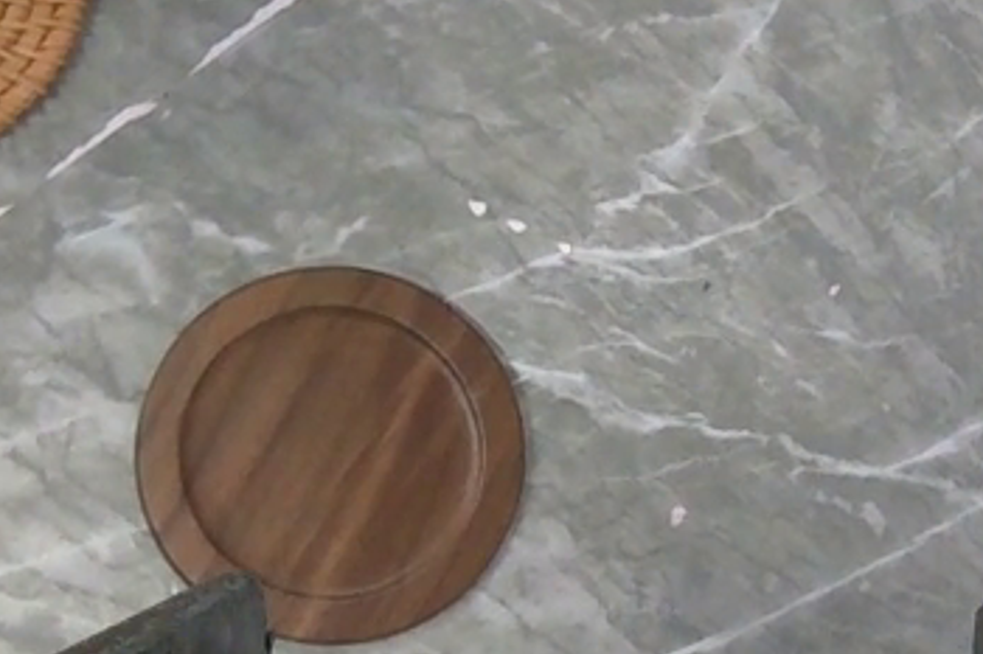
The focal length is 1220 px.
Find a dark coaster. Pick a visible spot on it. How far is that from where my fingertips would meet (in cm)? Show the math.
Where the fingertips would meet: at (618, 605), depth ≈ 14.9 cm
Dark coaster: at (332, 436), depth ≈ 29.0 cm
Ahead = object depth - fingertip depth = 29.0 - 14.9 = 14.1 cm
Right of the fingertips ≈ -7.3 cm
Down from the fingertips ≈ -2.2 cm
Straight-line distance = √(ahead² + right² + down²) = √(14.1² + (-7.3)² + (-2.2)²) = 16.0 cm
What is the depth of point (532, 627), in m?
0.304
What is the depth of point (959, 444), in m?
0.338
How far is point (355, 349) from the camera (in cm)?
29.3
